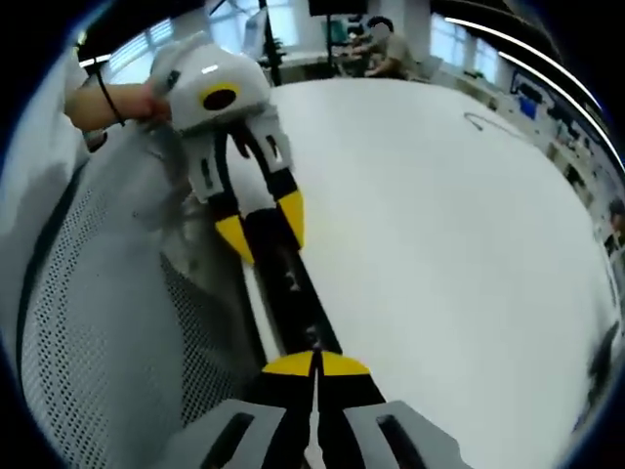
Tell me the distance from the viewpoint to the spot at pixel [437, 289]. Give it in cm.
15.5 cm
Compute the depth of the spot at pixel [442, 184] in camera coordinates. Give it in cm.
22.4 cm
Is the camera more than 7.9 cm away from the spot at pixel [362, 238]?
Yep
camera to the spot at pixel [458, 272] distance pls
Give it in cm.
16.1 cm
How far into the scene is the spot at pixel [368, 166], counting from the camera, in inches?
9.7 in
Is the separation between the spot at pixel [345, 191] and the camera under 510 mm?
Yep
